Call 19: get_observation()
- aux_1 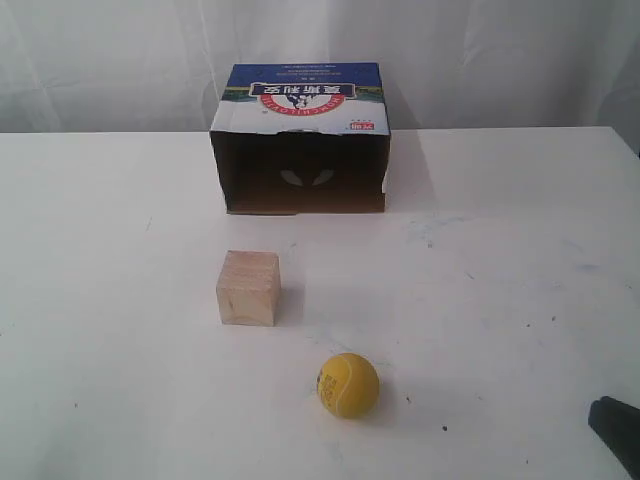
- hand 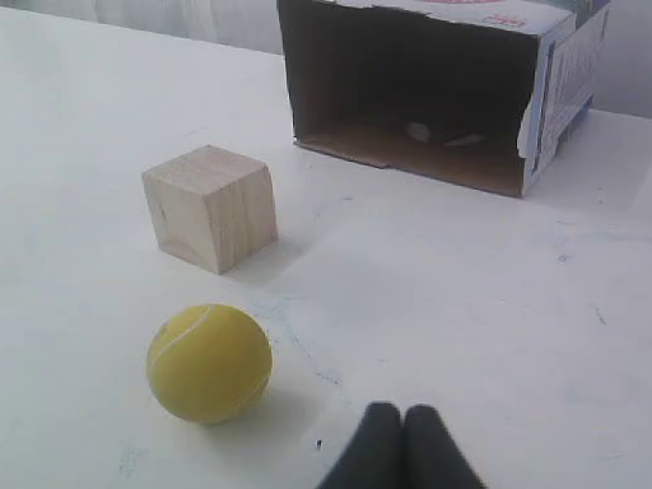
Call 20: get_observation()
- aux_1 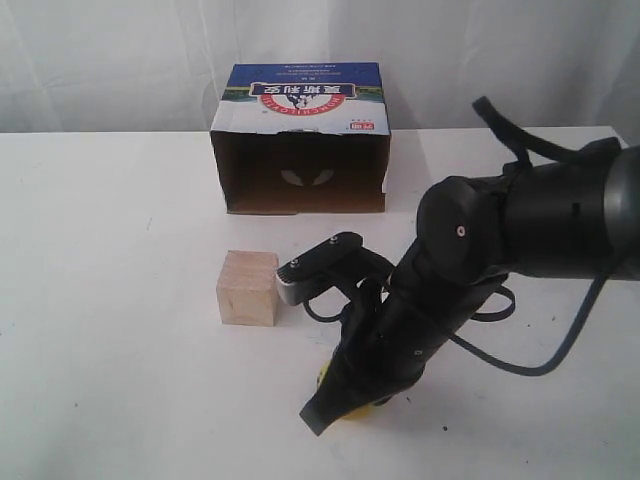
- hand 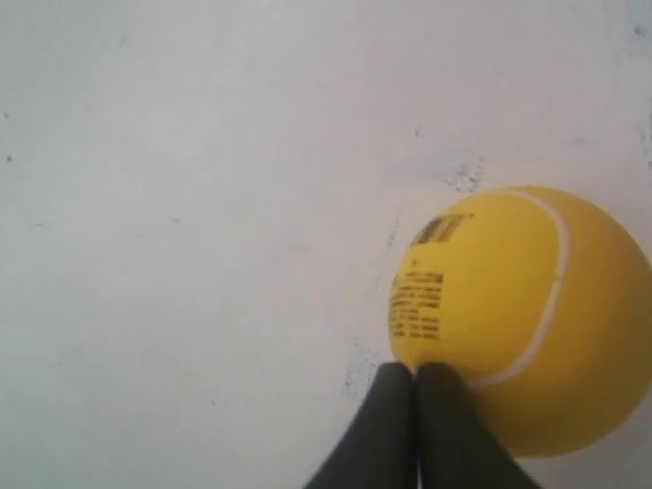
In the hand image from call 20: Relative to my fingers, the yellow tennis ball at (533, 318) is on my right.
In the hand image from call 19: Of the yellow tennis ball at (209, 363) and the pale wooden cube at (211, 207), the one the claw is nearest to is the yellow tennis ball.
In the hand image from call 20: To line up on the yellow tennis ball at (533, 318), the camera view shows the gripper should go up.
